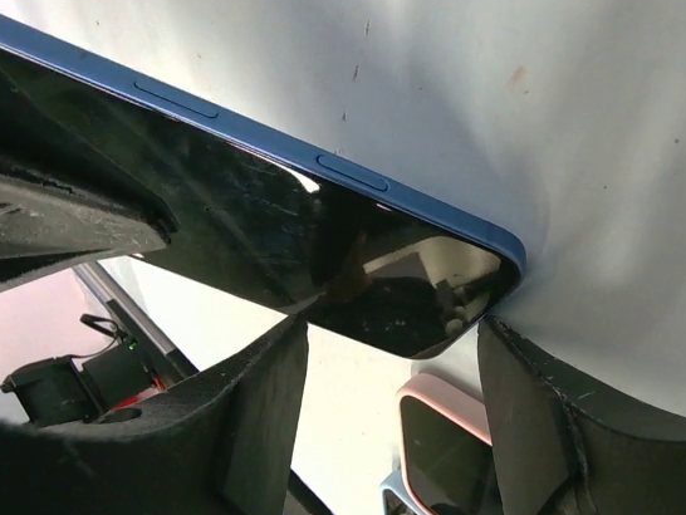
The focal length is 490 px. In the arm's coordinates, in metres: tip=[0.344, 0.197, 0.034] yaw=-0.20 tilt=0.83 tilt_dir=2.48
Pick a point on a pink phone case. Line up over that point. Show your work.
Pink phone case: pixel (435, 392)
Going straight down, the gripper lands at: (389, 311)
Gap right in the image ≈ 0.008 m
Gap up in the image ≈ -0.042 m
Image right, in the arm's axes = (cos(yaw), sin(yaw)) = (cos(-0.20), sin(-0.20)) = (0.980, -0.199)
Image up, in the arm's axes = (-sin(yaw), cos(yaw)) = (0.199, 0.980)
Move = gap right · image right + gap up · image up = 0.008 · (0.980, -0.199) + (-0.042) · (0.199, 0.980) = (-0.001, -0.043) m
Target = tip + move = (0.344, 0.197) + (-0.001, -0.043) = (0.343, 0.154) m
Length of the move = √((-0.001)² + (-0.043)²) = 0.043 m
Lined up before the move (within 0.02 m)? 0.043 ≥ 0.02, so no
